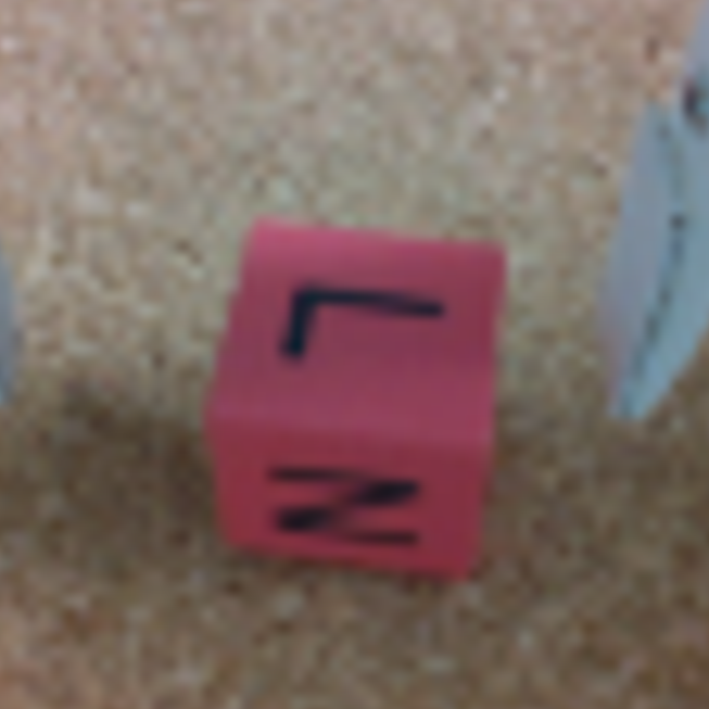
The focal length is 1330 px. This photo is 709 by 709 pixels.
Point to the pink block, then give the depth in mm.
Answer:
(360, 411), 161 mm

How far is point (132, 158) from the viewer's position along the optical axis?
236 millimetres

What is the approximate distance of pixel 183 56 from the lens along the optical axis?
25.3 cm

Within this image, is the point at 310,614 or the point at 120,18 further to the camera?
the point at 120,18

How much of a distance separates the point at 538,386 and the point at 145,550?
65 mm

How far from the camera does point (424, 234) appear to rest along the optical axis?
0.23 m

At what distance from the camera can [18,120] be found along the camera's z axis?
24.2 centimetres

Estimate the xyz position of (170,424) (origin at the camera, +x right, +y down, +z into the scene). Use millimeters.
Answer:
(-28, 10, 200)

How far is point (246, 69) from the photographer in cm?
25.1

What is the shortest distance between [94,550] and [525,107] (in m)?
0.12

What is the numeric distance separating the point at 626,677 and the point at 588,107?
4.44 inches

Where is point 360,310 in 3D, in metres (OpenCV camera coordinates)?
(0.001, -0.006, 0.171)

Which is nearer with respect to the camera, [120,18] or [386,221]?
[386,221]

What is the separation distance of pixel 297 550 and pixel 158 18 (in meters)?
0.12

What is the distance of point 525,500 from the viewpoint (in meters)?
0.19

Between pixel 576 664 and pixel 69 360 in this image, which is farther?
pixel 69 360

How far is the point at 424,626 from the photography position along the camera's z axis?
7.09 inches

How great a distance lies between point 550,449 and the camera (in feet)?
0.65

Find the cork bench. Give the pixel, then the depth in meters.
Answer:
[69, 664], 0.176 meters
